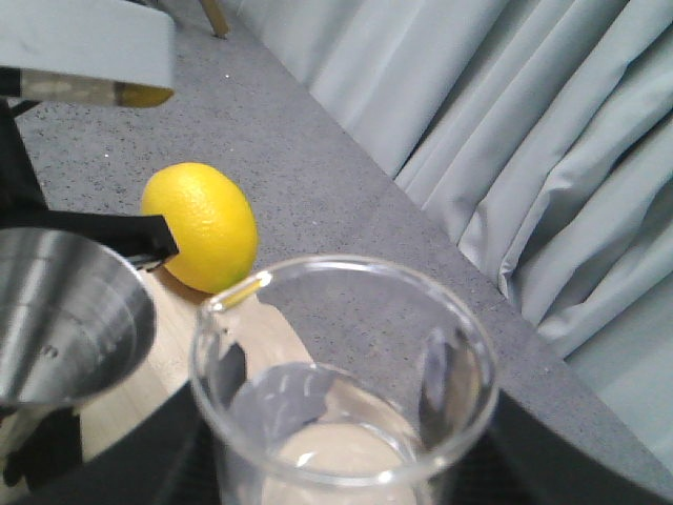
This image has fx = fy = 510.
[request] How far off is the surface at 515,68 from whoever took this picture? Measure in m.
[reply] Depth: 0.541 m.
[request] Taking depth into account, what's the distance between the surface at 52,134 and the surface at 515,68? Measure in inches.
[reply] It comes to 17.3 in.
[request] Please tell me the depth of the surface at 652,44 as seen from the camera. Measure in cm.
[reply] The depth is 47.1 cm.
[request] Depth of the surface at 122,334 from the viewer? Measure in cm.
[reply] About 12.7 cm.
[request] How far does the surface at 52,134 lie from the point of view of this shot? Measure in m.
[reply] About 0.392 m.
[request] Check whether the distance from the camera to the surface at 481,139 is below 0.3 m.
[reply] no
